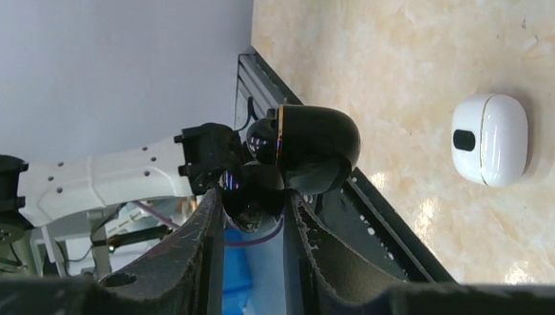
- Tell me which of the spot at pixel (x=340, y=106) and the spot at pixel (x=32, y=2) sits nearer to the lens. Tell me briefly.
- The spot at pixel (x=340, y=106) is in front.
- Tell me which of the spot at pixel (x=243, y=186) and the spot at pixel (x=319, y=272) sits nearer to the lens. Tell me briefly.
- The spot at pixel (x=319, y=272) is in front.
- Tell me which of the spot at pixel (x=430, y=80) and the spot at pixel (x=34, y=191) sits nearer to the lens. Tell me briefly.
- The spot at pixel (x=430, y=80) is in front.
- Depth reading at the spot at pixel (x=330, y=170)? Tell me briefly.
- It's 13.8cm away.
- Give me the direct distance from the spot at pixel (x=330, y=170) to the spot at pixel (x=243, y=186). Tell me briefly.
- Somewhere around 3.0cm.
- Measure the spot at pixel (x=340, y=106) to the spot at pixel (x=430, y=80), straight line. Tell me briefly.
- Straight line: 14.2cm.
